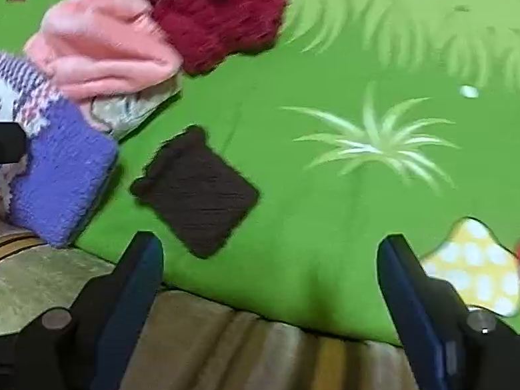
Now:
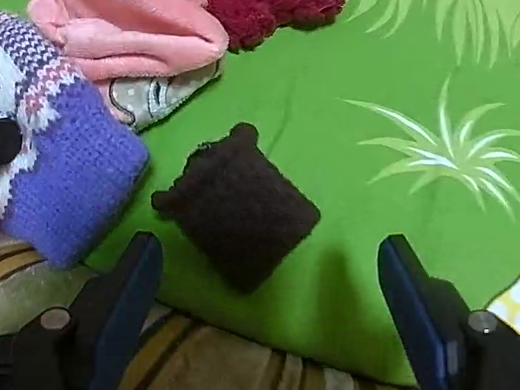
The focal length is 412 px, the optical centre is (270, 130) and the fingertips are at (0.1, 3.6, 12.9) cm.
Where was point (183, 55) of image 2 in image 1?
[144, 75]
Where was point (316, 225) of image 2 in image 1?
[258, 203]
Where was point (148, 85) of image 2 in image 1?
[120, 101]
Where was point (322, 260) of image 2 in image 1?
[266, 231]
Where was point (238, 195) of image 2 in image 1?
[192, 179]
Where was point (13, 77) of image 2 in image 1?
[11, 98]
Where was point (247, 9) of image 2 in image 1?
[200, 41]
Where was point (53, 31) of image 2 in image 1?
[44, 65]
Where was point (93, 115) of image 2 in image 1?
[74, 122]
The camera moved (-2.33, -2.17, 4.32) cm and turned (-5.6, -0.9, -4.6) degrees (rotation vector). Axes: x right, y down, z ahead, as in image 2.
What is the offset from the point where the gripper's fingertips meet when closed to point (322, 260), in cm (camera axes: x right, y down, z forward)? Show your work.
Same point in image 1: (266, 231)
Lens distortion: small
Without the rotation = (266, 231) rotated by (5.6, 0.9, 4.6) degrees = (266, 189)
Parallax in y = 189 - 260 = -71 px
Pixels from centre = 189 - 130 = 59 px
Depth = (focal length · move down - pixels from centre · move ahead) / parallax = (412 · (-2.17) - 59 · 4.32) / (-71) = (-894.04 - 254.88) / (-71) = -1148.92 / (-71) = 16.2 cm
Right of the camera ≈ 2.1 cm
Down from the camera ≈ 5.4 cm
Offset = (right, down, depth) - fingertips = (2.1, 5.4, 16.2) - (0.1, 3.6, 12.9) = (2.0, 1.8, 3.3) cm
Between the fingers? no
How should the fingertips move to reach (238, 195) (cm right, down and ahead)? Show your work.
Same point in image 1: (192, 179)
Lens distortion: small
Without the rotation = (192, 179) rotated by (5.6, 0.9, 4.6) degrees = (197, 132)
Parallax in y = 132 - 195 = -63 px
Pixels from centre = 132 - 130 = 2 px
Depth = (focal length · move down - pixels from centre · move ahead) / parallax = (412 · (-2.17) - 2 · 4.32) / (-63) = (-894.04 - 8.64) / (-63) = -902.68 / (-63) = 14.3 cm
Right of the camera = (x - centre x) · depth / focal length = (238 - 270) · 14.3 / 412 = -1.1 cm
Down from the camera = (y - centre y) · depth / focal length = (195 - 130) · 14.3 / 412 = 2.3 cm
Offset = (right, down, depth) - fingertips = (-1.1, 2.3, 14.3) - (0.1, 3.6, 12.9) = (-1.2, -1.3, 1.4) cm
Between the fingers? no
